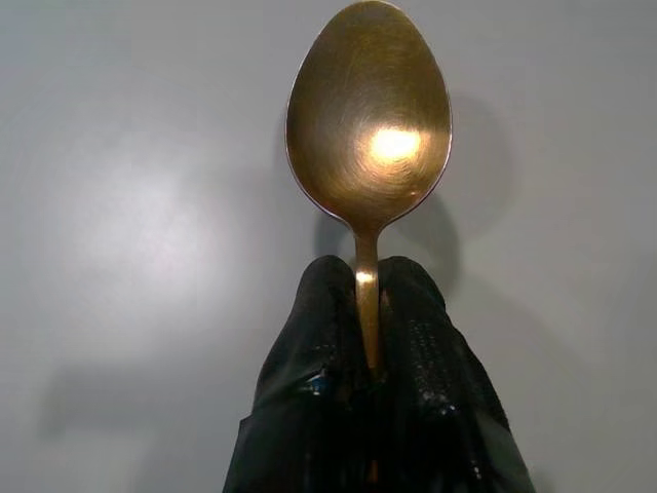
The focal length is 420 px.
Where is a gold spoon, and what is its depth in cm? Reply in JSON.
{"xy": [368, 128], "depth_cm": 11.0}
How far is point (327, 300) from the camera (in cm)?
7.8
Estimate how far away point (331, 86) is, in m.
0.110
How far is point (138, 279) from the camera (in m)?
0.133
